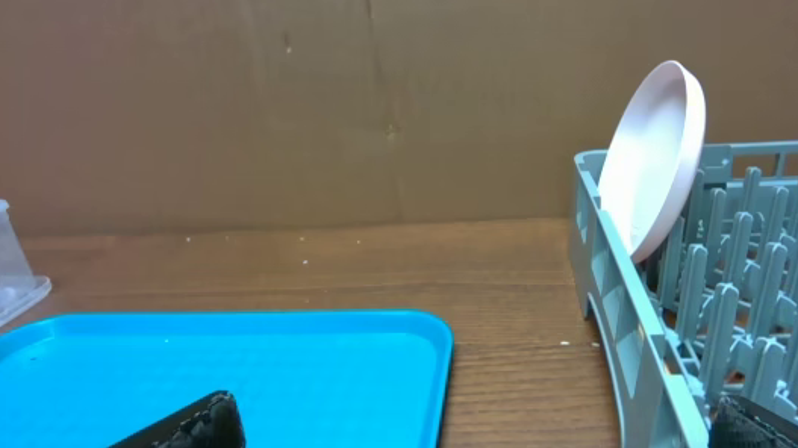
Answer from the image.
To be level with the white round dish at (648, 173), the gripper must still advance 0.376 meters.
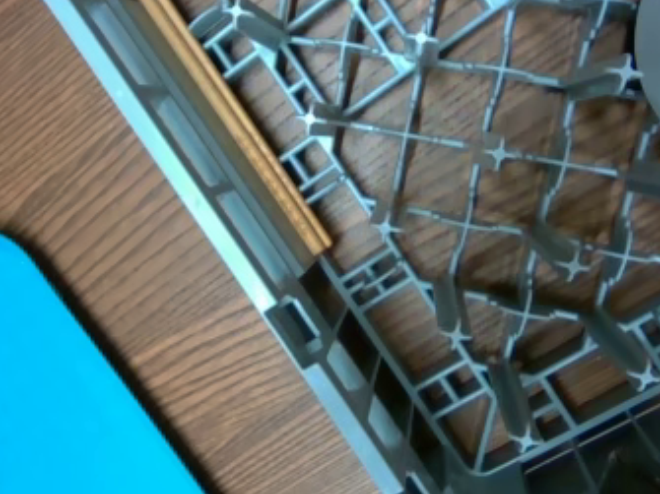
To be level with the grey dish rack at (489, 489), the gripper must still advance 0.178 meters.
